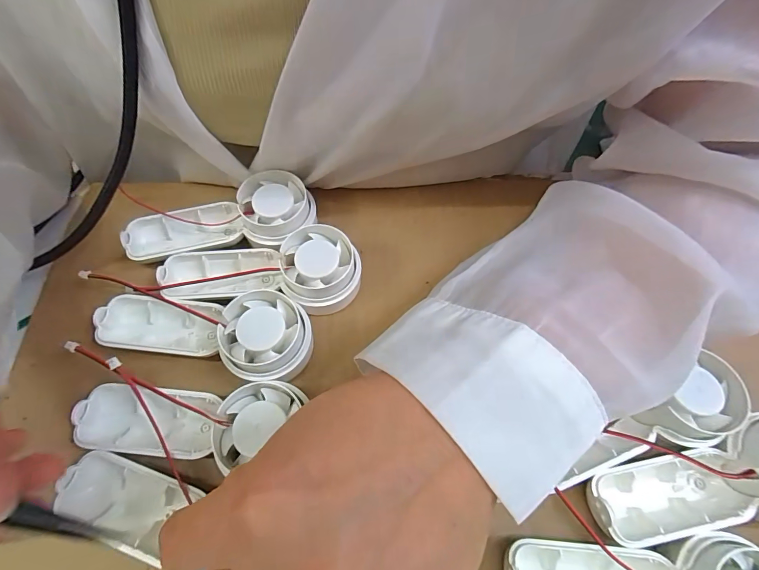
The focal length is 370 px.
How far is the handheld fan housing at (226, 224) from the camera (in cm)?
22.4
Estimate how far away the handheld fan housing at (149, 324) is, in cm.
19.7
